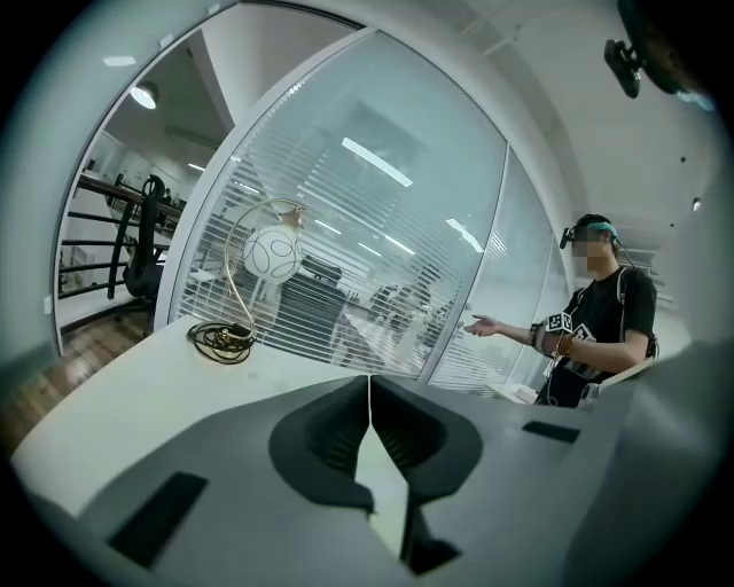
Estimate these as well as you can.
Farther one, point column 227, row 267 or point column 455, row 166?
point column 455, row 166

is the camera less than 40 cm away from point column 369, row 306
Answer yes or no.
no

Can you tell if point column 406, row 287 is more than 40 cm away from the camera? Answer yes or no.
yes

